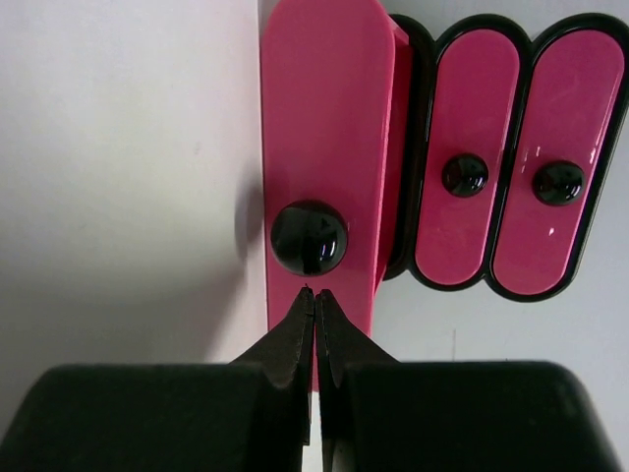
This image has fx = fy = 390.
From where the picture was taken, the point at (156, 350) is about 101 mm away.
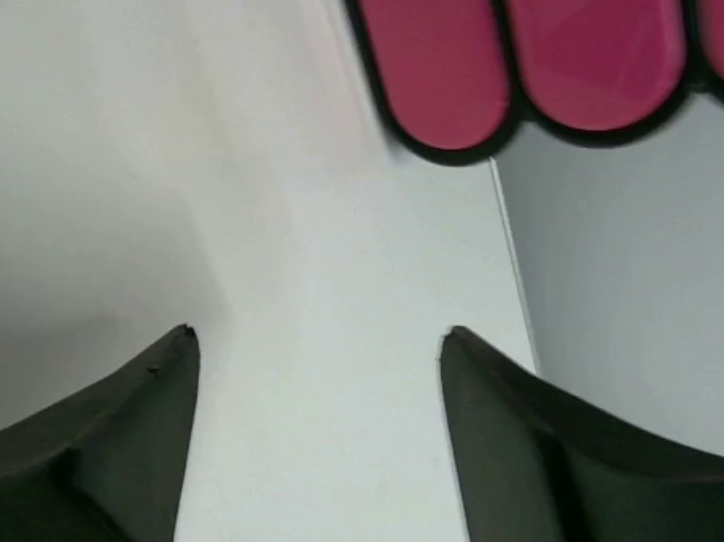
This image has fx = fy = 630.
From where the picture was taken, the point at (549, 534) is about 82 mm away.
